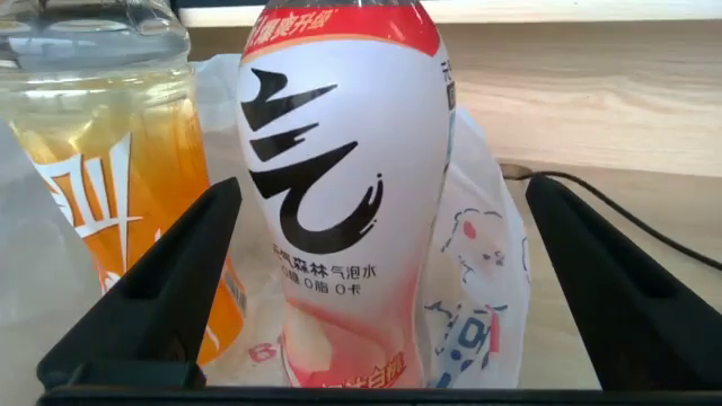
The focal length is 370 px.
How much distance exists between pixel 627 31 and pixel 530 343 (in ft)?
1.117

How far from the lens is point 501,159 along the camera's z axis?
459mm

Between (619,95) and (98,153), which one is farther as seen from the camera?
(619,95)

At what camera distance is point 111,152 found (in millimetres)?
133

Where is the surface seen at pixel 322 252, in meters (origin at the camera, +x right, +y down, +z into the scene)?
(-0.011, 0.014, 0.107)

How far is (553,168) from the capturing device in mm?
432

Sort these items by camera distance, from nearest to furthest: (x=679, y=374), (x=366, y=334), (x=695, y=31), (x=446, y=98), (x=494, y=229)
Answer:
(x=679, y=374), (x=446, y=98), (x=366, y=334), (x=494, y=229), (x=695, y=31)

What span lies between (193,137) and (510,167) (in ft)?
1.216

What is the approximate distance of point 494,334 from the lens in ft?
0.506

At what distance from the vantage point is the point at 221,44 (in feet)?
1.459

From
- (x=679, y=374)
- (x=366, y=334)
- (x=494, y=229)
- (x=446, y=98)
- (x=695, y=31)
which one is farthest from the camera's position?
(x=695, y=31)

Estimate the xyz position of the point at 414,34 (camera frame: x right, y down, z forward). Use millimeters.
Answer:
(14, -43, 92)

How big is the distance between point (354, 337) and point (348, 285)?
0.080 ft

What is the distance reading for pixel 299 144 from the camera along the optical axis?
9.2cm

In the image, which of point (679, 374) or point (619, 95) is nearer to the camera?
point (679, 374)

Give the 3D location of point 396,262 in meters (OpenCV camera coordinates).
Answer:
(0.012, 0.018, 0.113)

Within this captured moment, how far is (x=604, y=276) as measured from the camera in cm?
8.5

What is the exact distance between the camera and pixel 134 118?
13.5 cm

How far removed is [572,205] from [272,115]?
87 millimetres

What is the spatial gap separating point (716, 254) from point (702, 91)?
0.190m

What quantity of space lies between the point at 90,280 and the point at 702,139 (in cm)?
56.5

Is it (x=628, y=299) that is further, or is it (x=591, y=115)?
(x=591, y=115)

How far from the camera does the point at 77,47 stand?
0.120 m
